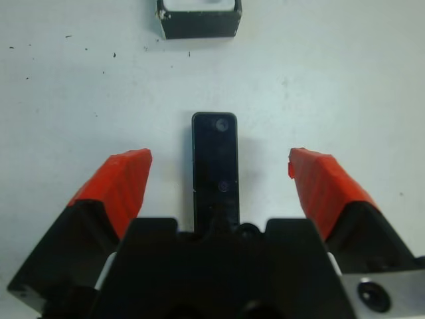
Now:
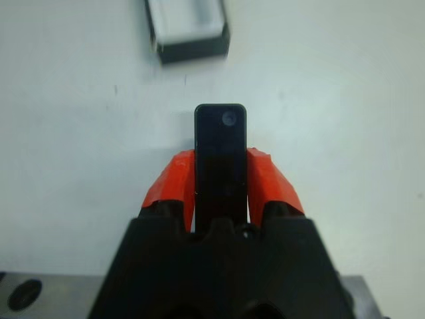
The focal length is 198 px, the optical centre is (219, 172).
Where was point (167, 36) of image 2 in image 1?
[174, 3]
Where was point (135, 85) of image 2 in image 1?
[134, 54]
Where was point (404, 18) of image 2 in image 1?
[412, 18]
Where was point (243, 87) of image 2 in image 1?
[248, 69]
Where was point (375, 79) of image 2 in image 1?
[377, 76]
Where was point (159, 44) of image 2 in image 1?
[164, 12]
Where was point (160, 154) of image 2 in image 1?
[157, 131]
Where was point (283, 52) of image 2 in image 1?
[291, 37]
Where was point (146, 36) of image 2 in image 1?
[150, 4]
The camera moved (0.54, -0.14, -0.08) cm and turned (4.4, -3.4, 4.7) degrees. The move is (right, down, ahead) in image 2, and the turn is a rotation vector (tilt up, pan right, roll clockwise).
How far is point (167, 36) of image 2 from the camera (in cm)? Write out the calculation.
Same point in image 1: (174, 3)
Lens distortion: small
Without the rotation = (174, 3) rotated by (-4.4, 3.4, -4.7) degrees = (176, 33)
Parallax in x = 176 - 167 = 9 px, too small to triangulate
Depth by eye: about 12.0 cm
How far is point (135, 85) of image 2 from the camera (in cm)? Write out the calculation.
Same point in image 1: (134, 54)
Lens distortion: small
Without the rotation = (134, 54) rotated by (-4.4, 3.4, -4.7) degrees = (142, 83)
Parallax in x = 142 - 135 = 7 px, too small to triangulate
Depth by eye: about 13.9 cm
